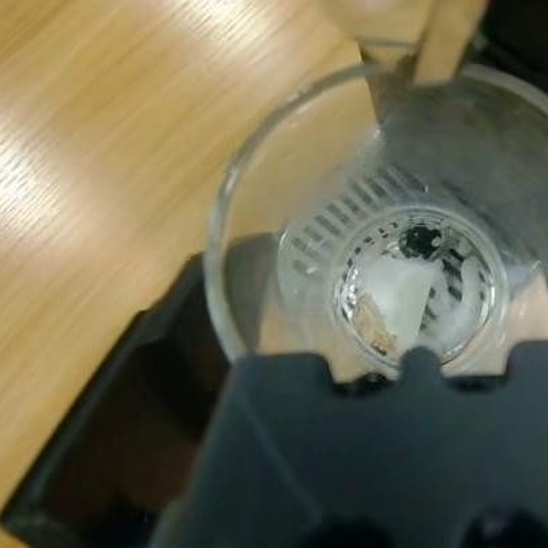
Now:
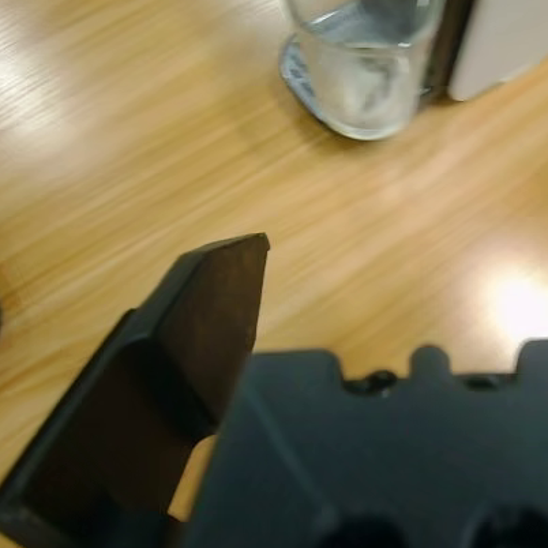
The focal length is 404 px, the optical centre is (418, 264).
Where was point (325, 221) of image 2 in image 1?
hidden
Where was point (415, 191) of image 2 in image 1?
hidden
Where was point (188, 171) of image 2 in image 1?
hidden
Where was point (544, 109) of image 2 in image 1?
out of view
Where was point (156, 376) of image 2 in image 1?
on the gripper
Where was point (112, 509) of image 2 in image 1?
on the gripper
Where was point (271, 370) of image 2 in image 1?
on the gripper
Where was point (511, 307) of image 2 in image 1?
out of view
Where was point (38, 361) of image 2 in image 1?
out of view
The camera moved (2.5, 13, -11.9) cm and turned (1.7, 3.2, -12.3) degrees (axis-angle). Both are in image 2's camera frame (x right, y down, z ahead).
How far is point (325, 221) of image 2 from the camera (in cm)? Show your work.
Match in image 1: hidden, so can't triangulate
Depth ≈ 27.3 cm
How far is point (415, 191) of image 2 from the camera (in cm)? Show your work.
Match in image 1: hidden, so can't triangulate
Depth ≈ 28.5 cm
